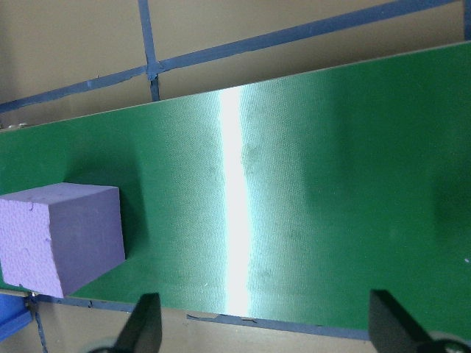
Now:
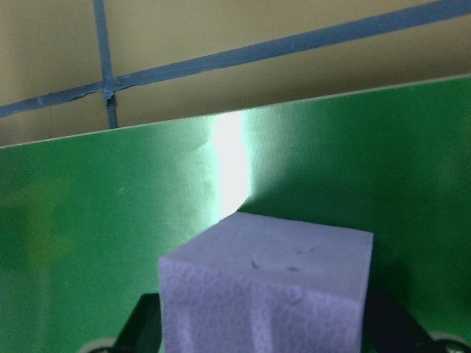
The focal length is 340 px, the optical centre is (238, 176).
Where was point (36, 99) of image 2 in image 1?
[85, 83]
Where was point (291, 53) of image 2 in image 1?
[309, 37]
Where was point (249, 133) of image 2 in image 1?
moved
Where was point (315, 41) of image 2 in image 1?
[329, 26]
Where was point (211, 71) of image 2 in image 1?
[242, 54]
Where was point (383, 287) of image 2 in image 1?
moved
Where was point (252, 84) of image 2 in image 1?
[277, 64]
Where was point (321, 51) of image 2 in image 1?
[334, 34]
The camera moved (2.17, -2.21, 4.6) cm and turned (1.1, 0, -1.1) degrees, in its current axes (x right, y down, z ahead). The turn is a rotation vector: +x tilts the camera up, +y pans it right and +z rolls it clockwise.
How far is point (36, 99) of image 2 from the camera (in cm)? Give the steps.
Match in image 1: (85, 83)
Lens distortion: small
Corrected for the turn = (85, 83) rotated by (-1.1, 0, 1.1) degrees = (88, 87)
Disparity in x = 88 - 36 = 52 px
Pixels from centre = 88 - 238 = -150 px
Depth = (focal length * move right - pixels from centre * move ahead) / disparity = (340 * 2.17 - (-150) * 4.6) / 52 = (737.8 - (-690)) / 52 = 1427.8 / 52 = 27.5 cm
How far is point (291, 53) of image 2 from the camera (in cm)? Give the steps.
Match in image 1: (309, 37)
Lens distortion: small
Corrected for the turn = (309, 37) rotated by (-1.1, 0, 1.1) degrees = (311, 46)
Disparity in x = 311 - 291 = 20 px
Pixels from centre = 311 - 238 = 73 px
Depth = (focal length * move right - pixels from centre * move ahead) / disparity = (340 * 2.17 - 73 * 4.6) / 20 = (737.8 - 335.8) / 20 = 402 / 20 = 20.1 cm
